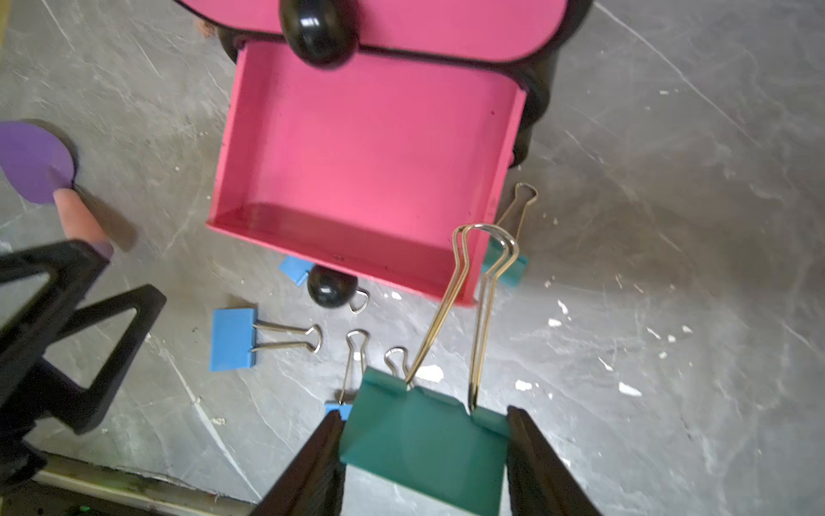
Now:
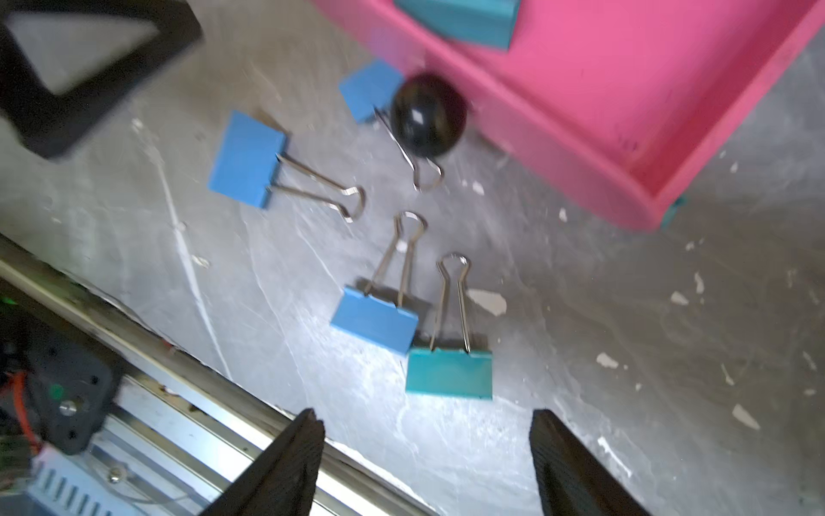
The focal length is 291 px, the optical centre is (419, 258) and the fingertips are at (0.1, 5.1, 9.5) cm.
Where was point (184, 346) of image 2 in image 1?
[224, 492]
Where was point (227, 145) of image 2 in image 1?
[215, 332]
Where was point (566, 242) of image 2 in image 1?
[466, 311]
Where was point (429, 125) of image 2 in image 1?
[335, 290]
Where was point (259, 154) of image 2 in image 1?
[240, 330]
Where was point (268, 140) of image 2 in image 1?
[243, 318]
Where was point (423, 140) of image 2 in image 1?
[334, 299]
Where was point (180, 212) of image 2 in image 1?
[194, 390]
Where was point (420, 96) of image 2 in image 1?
[322, 277]
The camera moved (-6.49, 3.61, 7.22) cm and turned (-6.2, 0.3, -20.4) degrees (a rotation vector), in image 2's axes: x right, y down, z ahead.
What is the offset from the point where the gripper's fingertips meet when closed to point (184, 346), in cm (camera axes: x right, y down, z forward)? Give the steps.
Same point in image 1: (224, 492)
Lens distortion: small, but non-square pixels can throw off triangulation
Estimated depth ≈ 21.0 cm
Right of the camera ≈ -17.1 cm
Down from the camera ≈ 5.9 cm
Offset = (right, down, depth) - fingertips = (-17.1, 5.9, 21.0) - (0.1, 5.1, 9.5) = (-17.2, 0.8, 11.5) cm
Between the fingers? no
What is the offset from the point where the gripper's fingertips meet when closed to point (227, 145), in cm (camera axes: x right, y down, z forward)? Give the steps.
Same point in image 1: (215, 332)
Lens distortion: small, but non-square pixels can throw off triangulation
Estimated depth ≈ 18.8 cm
Right of the camera ≈ -12.5 cm
Down from the camera ≈ -6.8 cm
Offset = (right, down, depth) - fingertips = (-12.5, -6.8, 18.8) - (0.1, 5.1, 9.5) = (-12.6, -11.9, 9.3) cm
Between the fingers? no
